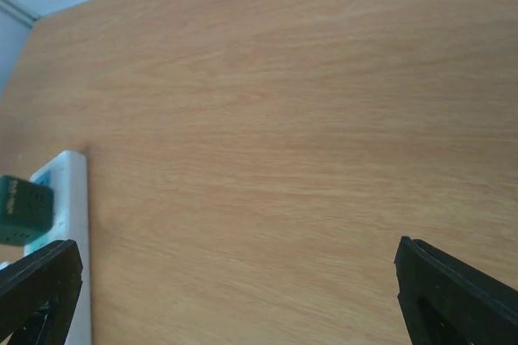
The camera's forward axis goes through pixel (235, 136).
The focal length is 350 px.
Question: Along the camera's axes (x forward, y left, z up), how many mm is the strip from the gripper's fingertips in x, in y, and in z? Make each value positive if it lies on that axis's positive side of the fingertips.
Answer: 298, 188, -30

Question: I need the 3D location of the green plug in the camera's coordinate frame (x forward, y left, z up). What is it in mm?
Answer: 346, 227, -74

